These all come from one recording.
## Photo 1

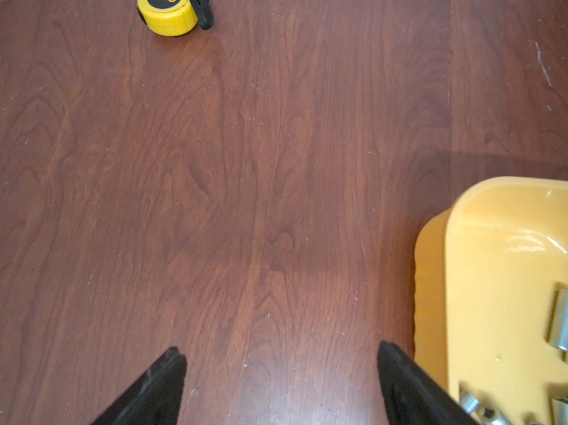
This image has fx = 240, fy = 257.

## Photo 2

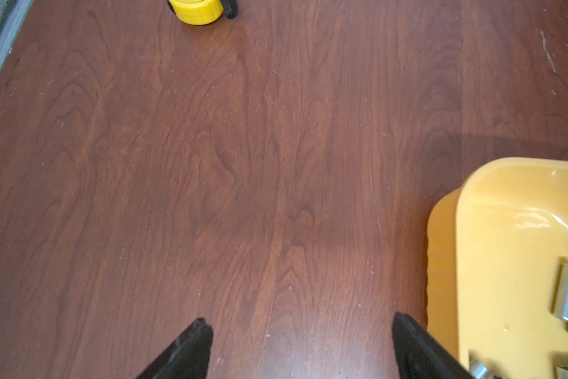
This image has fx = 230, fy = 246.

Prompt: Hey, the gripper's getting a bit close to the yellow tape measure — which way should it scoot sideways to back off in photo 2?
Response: Right.

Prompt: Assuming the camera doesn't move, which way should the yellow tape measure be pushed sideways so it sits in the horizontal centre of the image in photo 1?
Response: Right.

